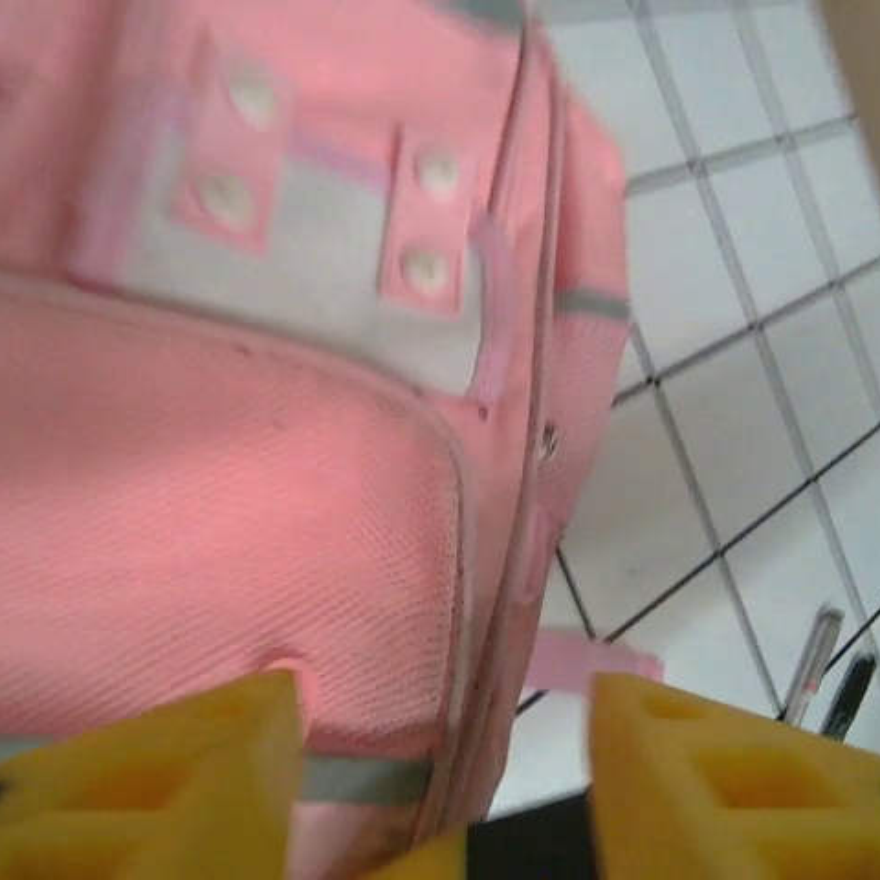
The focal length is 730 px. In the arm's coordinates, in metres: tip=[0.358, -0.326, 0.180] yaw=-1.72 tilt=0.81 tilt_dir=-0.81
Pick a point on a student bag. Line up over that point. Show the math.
Student bag: at (123, 495)
Spot straight below the gripper: (155, 613)
Error right in the picture ≈ -0.023 m
Error up in the picture ≈ 0.034 m
Picture right, in the arm's axes = (cos(yaw), sin(yaw)) = (cos(-1.72), sin(-1.72)) = (-0.149, -0.989)
Picture up, in the arm's axes = (-sin(yaw), cos(yaw)) = (0.989, -0.149)
Move = error right · picture right + error up · picture up = -0.023 · (-0.149, -0.989) + 0.034 · (0.989, -0.149) = (0.037, 0.018) m
Target = tip + move = (0.358, -0.326) + (0.037, 0.018) = (0.395, -0.308) m
Length of the move = √(0.037² + 0.018²) = 0.041 m
Lined up to begin with (within 0.02 m)? 0.041 ≥ 0.02, so no
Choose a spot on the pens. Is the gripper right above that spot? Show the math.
Pens: at (847, 699)
Spot straight below the gripper: (155, 613)
Error right in the picture ≈ 0.386 m
Error up in the picture ≈ -0.066 m
Picture right, in the arm's axes = (cos(yaw), sin(yaw)) = (cos(-1.72), sin(-1.72)) = (-0.149, -0.989)
Picture up, in the arm's axes = (-sin(yaw), cos(yaw)) = (0.989, -0.149)
Move = error right · picture right + error up · picture up = 0.386 · (-0.149, -0.989) + (-0.066) · (0.989, -0.149) = (-0.123, -0.372) m
Target = tip + move = (0.358, -0.326) + (-0.123, -0.372) = (0.235, -0.698) m
Length of the move = √((-0.123)² + (-0.372)²) = 0.392 m
Lined up (within 0.02 m)? 0.392 ≥ 0.02, so no
